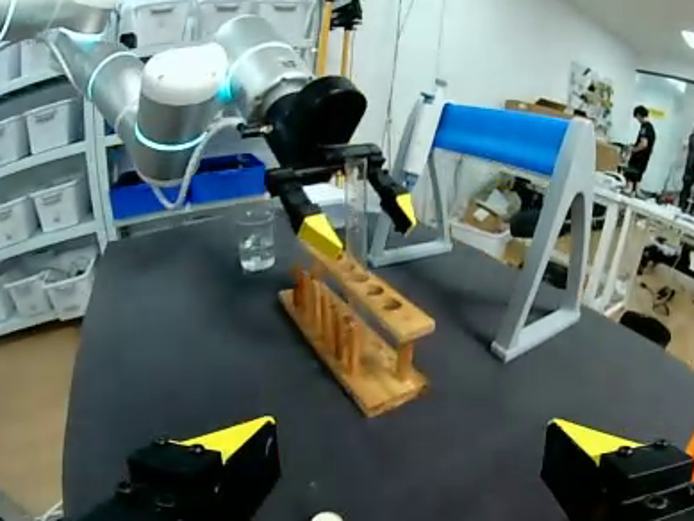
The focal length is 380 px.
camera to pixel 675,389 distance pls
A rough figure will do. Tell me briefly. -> 29 centimetres, roughly.
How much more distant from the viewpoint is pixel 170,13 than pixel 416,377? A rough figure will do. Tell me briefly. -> It's 106 centimetres deeper.
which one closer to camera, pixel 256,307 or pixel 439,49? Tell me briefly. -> It looks like pixel 256,307 is nearer.
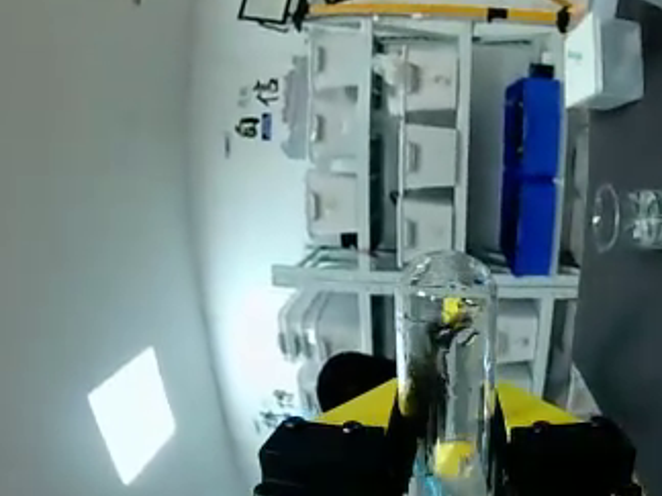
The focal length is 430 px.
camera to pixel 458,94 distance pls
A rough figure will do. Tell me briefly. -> 163 centimetres, roughly.
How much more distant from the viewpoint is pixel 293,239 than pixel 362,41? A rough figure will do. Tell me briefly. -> It's 90 centimetres deeper.
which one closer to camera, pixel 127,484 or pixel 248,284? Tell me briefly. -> It looks like pixel 127,484 is nearer.
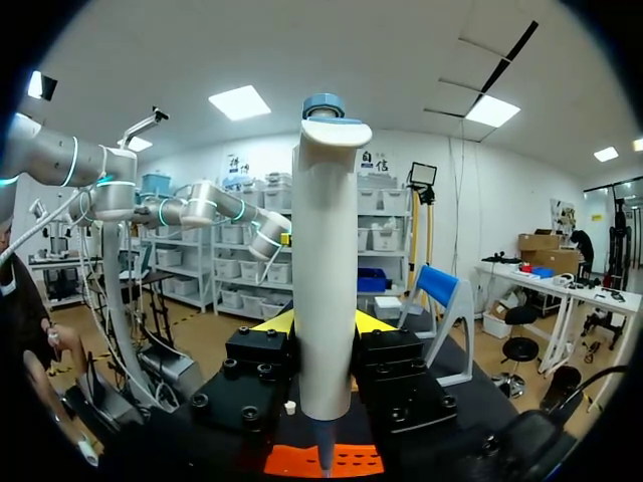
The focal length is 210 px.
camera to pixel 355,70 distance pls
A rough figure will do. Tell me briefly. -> 156 centimetres, roughly.
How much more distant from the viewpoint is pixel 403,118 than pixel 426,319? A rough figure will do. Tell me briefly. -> It's 156 centimetres deeper.
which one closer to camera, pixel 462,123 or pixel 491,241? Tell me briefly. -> It looks like pixel 462,123 is nearer.
